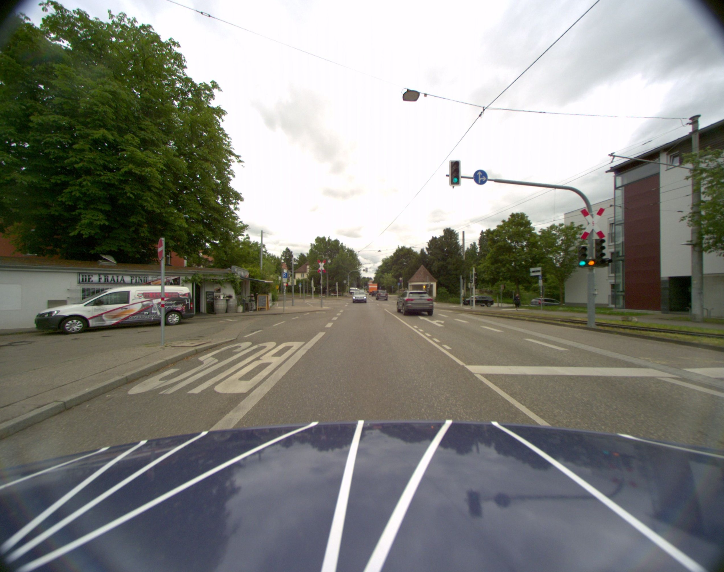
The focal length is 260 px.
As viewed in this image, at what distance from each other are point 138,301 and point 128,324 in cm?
100

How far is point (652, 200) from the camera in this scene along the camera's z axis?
1789 centimetres

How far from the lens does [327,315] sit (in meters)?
18.3

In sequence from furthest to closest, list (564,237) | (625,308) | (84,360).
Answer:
(564,237), (625,308), (84,360)

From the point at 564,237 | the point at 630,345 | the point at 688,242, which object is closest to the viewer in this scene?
the point at 630,345

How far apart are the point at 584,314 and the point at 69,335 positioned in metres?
29.5

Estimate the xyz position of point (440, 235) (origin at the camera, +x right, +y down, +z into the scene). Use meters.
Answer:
(14.29, -9.04, 47.34)

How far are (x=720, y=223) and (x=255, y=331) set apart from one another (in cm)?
2123

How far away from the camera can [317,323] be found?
13.5 meters

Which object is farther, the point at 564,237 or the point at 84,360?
the point at 564,237

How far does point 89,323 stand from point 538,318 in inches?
860

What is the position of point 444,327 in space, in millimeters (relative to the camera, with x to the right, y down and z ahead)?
(3798, 1893, 11916)

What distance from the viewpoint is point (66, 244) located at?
1621 centimetres

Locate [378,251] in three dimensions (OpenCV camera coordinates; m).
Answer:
(2.23, -4.83, 36.24)

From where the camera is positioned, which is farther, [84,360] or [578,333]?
[578,333]

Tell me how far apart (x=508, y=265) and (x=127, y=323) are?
32.5m

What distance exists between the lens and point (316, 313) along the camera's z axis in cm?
2015

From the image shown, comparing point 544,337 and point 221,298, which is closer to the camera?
point 544,337

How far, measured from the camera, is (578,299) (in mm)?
25690

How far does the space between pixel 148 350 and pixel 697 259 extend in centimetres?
2420

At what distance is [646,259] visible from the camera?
18.2 metres

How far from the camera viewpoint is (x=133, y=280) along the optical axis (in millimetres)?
12961

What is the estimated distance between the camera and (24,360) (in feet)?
20.8
